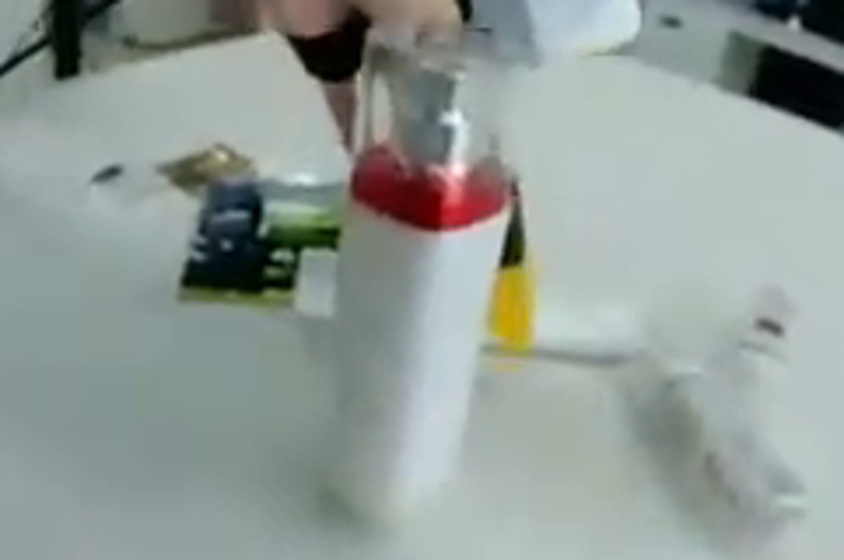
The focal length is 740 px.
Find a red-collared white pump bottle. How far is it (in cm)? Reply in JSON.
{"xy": [429, 194], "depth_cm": 19.1}
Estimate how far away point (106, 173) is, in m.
0.468
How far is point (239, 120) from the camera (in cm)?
59.6
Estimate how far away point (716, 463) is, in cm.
28.5
